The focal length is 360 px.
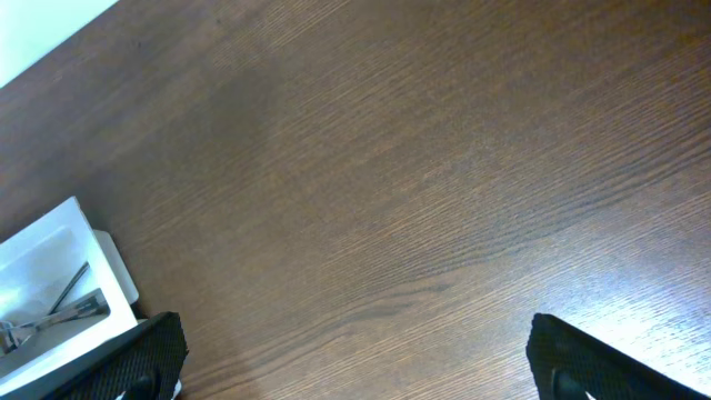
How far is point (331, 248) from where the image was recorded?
0.337 metres

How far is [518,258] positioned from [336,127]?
199 mm

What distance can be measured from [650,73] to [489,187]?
15.6 cm

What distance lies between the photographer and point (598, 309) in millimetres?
296

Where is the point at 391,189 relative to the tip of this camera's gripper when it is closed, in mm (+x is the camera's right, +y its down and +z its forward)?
(36, -43, 234)

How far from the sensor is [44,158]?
397 millimetres

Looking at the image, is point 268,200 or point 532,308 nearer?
point 532,308

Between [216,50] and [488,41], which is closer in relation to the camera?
[488,41]

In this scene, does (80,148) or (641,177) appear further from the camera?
(80,148)

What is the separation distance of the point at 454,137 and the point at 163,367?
28.7 cm

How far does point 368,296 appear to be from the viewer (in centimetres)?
33.1

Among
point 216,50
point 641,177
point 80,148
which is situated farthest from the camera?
point 80,148

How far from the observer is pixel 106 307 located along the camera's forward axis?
369mm

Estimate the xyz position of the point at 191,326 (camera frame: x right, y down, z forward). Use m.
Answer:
(-0.162, 0.129, 0.362)

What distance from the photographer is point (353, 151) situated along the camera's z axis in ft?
1.100

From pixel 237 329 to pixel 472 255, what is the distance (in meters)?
0.235

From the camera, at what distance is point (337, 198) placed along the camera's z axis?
337mm

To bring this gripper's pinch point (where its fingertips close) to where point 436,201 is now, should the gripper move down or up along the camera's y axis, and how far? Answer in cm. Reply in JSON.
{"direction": "up", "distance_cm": 3.2}

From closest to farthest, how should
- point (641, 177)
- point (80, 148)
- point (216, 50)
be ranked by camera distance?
1. point (641, 177)
2. point (216, 50)
3. point (80, 148)

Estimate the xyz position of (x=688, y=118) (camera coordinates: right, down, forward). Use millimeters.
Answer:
(269, -64, 286)

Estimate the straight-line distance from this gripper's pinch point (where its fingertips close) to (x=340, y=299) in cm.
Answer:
24.8

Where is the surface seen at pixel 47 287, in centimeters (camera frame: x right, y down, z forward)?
(-33.3, 9.7, 38.9)

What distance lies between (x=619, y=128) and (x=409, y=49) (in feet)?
0.619

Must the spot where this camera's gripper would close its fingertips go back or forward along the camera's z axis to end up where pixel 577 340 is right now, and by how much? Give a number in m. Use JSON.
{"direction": "back", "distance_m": 0.020}

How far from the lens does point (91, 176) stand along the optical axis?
38.6cm

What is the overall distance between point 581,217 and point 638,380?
0.279 m

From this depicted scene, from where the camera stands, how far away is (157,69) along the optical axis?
14.71 inches
